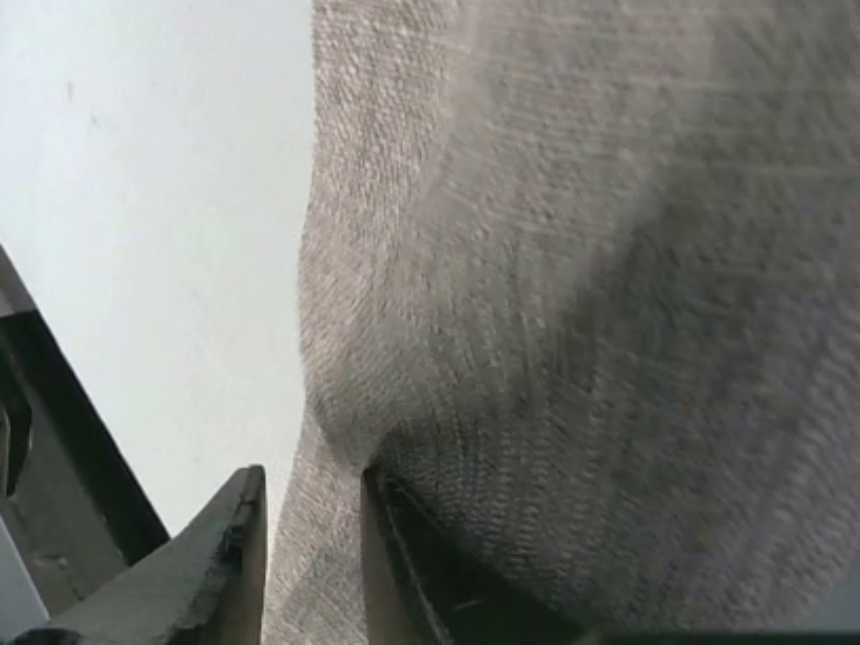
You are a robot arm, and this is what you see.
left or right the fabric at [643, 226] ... right
